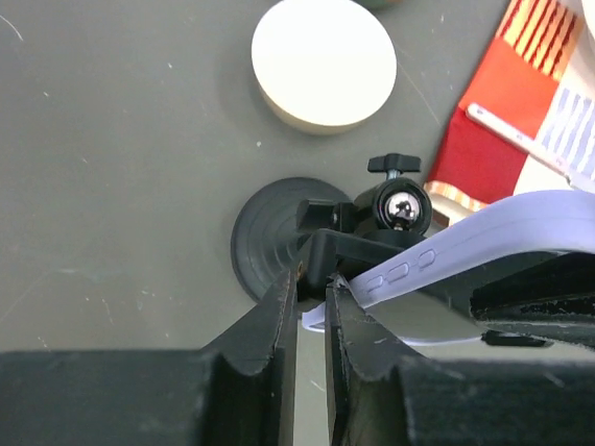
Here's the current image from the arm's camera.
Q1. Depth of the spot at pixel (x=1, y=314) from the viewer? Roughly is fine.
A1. approx. 31 centimeters

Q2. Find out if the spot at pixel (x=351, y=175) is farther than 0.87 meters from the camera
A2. nope

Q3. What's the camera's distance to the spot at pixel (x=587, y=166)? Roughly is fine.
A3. approx. 40 centimeters

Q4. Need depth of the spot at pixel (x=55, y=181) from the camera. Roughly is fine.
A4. approx. 33 centimeters

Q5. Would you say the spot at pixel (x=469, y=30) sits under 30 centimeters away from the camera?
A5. nope

